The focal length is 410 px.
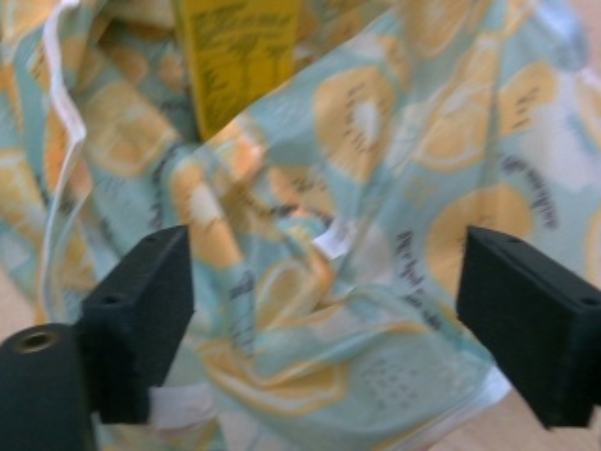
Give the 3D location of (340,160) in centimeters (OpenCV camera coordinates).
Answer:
(1.7, -2.7, 17.0)

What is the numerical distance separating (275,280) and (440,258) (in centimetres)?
6.8

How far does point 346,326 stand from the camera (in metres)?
0.156

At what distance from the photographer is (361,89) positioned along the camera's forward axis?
169mm

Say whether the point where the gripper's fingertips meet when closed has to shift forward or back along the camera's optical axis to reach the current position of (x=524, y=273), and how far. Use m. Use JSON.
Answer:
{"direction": "back", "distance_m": 0.036}

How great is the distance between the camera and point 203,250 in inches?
6.14

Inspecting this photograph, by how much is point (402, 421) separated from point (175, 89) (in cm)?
18.8

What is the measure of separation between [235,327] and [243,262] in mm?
25

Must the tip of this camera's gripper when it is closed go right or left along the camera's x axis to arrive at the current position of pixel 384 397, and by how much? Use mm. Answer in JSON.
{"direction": "right", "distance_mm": 24}

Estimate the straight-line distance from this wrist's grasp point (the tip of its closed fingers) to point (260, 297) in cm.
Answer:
5.5

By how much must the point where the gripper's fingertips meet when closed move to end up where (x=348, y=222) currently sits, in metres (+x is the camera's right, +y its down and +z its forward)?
(0.014, -0.008, 0.057)

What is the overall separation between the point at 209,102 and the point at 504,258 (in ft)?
0.428

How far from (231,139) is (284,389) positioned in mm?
97

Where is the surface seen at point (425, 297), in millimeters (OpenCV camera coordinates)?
(50, 29, 164)

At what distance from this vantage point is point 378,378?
0.148m

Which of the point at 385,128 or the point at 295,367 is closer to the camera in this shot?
the point at 295,367

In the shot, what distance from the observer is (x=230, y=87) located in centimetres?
16.6

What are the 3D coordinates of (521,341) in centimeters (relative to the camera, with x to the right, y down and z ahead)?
(4.1, 2.2, 7.7)

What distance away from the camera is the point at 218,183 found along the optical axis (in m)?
0.162

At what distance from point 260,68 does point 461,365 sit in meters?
0.138

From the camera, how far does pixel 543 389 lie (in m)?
0.072

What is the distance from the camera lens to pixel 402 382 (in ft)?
0.485

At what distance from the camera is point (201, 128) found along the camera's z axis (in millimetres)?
179

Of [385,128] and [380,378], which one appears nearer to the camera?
[380,378]
